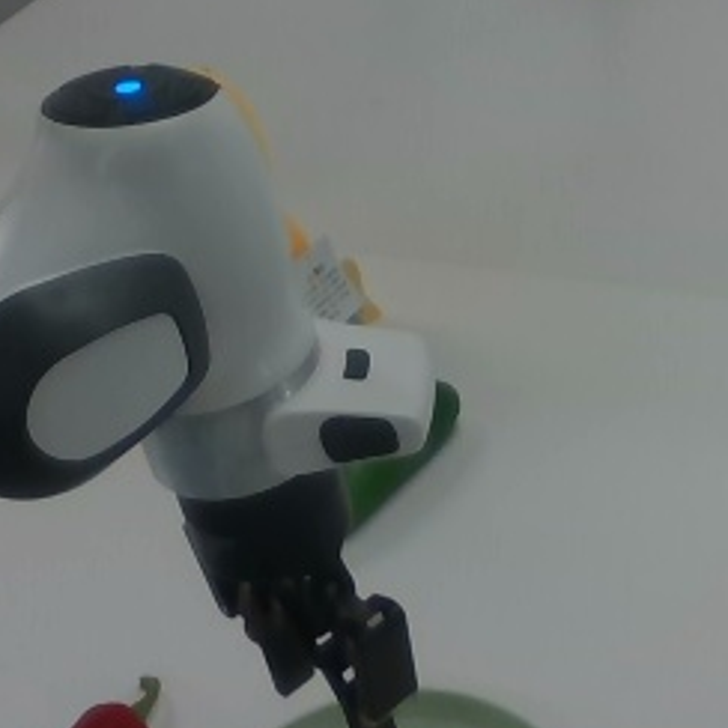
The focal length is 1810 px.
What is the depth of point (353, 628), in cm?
80.5
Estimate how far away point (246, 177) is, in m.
0.700
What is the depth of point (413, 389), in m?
0.755
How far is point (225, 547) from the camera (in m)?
0.790
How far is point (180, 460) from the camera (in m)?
0.755
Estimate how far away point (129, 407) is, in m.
0.676
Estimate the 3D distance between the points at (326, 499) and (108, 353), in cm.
16.4
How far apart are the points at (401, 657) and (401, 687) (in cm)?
2.3
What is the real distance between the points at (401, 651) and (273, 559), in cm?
7.5
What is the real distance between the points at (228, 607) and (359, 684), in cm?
10.8
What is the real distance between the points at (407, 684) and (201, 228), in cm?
25.5
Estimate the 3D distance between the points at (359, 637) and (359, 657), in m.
0.013
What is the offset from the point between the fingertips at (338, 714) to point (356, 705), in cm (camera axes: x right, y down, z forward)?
0.9, -1.6, -5.9
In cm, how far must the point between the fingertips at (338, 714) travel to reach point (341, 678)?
6.9
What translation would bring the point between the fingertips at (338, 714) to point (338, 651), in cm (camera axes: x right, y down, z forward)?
0.0, -4.2, -6.3
